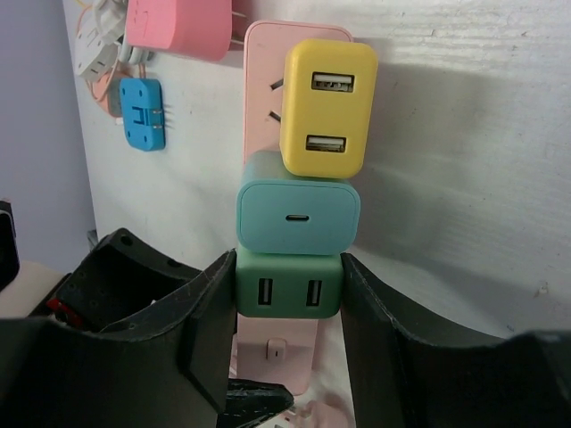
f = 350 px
Operator: How much larger is the depth of point (14, 150) than that of the green plug at (287, 283)?
Robot: 41.8cm
Operator: In this image, which is closer: the pink socket strip at (265, 89) or point (375, 310)?
Robot: Point (375, 310)
Operator: How far off is point (164, 355) from whoever took this picture?
Robot: 6.2cm
Operator: Which sits in front relative to the camera, point (188, 160) or point (32, 333)?
Robot: Point (32, 333)
Operator: Estimate depth: point (308, 268).
Robot: 12.4cm
Operator: What is the depth value of point (479, 184)?
Robot: 12.8cm
Operator: distance the pink socket strip at (265, 89) and the green plug at (287, 283)
Robot: 7.6cm
